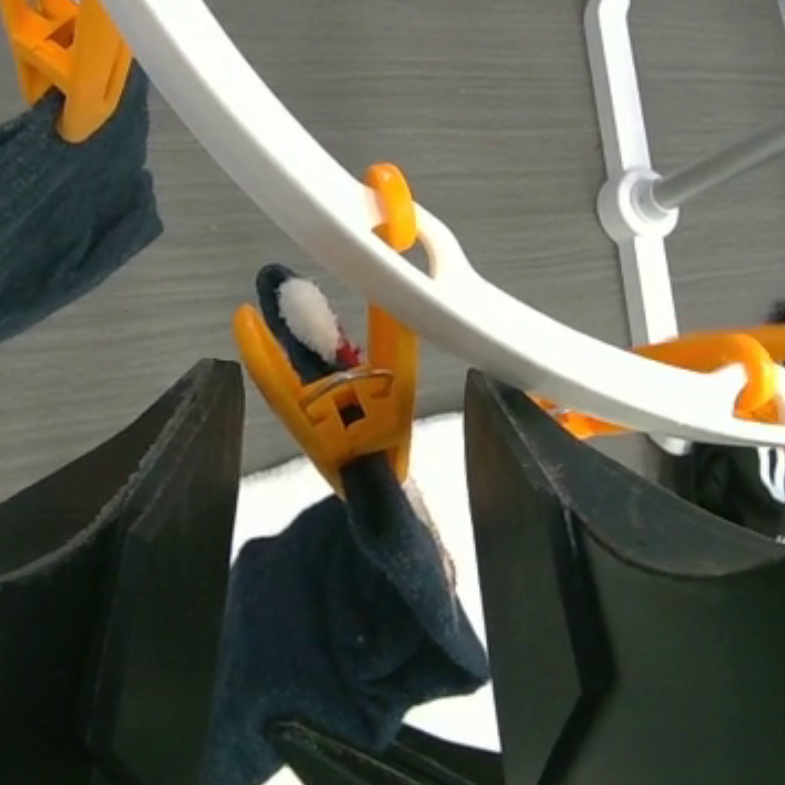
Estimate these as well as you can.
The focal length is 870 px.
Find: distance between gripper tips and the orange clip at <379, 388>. 0.006 metres.
